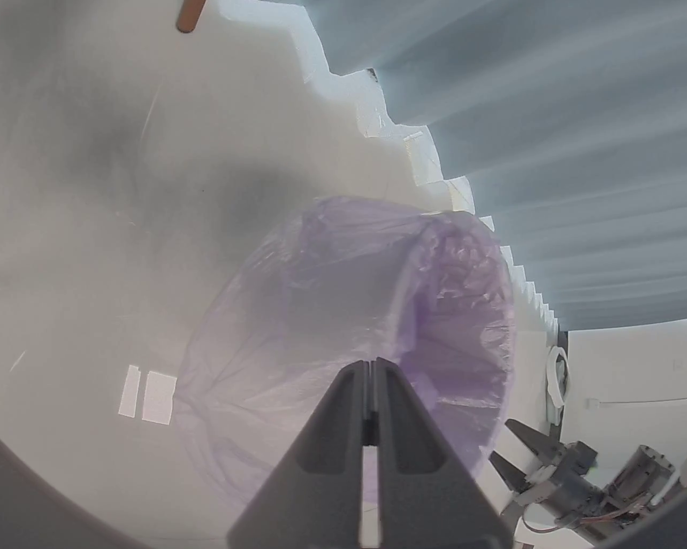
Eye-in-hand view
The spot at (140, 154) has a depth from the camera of 10 in.
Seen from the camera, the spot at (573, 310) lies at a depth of 54 in.
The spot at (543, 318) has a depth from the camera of 56 in.
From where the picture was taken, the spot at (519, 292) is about 44 in away.
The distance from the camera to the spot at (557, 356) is 63 in.
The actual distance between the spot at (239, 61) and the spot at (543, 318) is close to 73 in.
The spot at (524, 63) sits 11 in from the camera.
